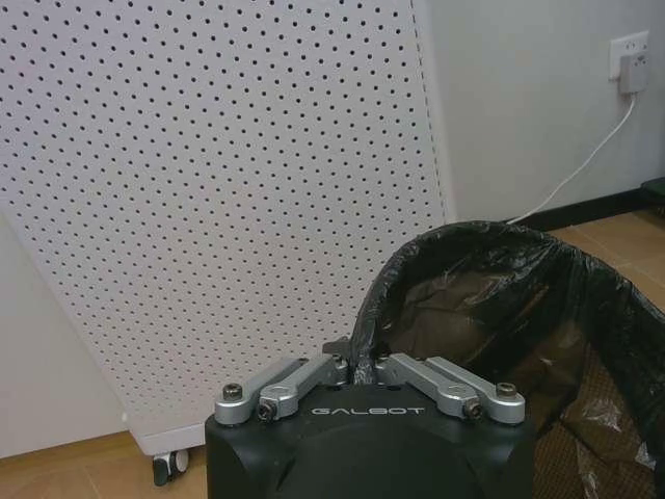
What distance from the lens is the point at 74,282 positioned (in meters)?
0.52

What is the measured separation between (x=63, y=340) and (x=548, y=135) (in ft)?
3.61

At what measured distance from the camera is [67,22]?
40.6 centimetres

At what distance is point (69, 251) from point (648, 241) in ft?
3.79

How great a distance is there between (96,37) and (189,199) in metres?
0.18

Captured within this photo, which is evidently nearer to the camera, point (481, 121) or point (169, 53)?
point (169, 53)

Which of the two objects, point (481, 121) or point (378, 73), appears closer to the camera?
point (378, 73)

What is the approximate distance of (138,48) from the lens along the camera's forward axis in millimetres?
415

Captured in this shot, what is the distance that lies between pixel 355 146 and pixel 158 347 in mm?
384

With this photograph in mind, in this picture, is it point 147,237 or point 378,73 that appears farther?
point 147,237

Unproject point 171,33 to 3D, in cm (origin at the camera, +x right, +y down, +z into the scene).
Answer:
(-16.4, -22.6, 41.1)

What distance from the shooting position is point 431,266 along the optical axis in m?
0.25

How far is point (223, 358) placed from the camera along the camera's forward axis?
1.906ft

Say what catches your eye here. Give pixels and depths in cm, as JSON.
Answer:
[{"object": "bin", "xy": [499, 323], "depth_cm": 27.1}]

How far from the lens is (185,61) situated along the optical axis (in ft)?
1.39

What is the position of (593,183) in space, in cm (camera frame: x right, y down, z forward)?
(67.8, -19.2, 106.1)

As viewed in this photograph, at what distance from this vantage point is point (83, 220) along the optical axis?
489mm

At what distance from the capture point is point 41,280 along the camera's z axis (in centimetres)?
56.6
